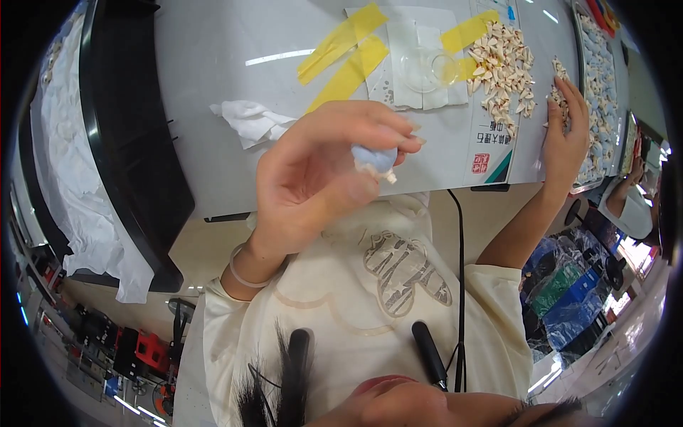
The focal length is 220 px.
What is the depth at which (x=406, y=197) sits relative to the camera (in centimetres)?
34.0

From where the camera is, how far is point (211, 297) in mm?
267

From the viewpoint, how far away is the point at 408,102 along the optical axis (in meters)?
0.149

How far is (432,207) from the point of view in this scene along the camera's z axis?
140.5 cm

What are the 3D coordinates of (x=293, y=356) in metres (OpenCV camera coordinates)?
(-0.043, 0.127, 0.155)

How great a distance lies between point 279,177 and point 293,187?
0.048 ft

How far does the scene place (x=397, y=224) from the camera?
0.306 m

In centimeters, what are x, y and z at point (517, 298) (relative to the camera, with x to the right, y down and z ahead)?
(24.6, 12.7, 21.6)

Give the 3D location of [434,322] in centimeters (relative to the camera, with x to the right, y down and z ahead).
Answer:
(8.9, 10.9, 17.7)

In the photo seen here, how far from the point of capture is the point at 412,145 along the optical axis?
0.350 feet

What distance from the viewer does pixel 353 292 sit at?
204 mm

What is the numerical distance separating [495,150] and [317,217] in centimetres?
19.8

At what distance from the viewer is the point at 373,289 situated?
0.688 ft

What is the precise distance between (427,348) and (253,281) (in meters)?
0.194

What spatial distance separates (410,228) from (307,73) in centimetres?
24.6

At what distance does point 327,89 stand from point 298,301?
0.613 ft

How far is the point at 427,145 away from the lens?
17.6cm
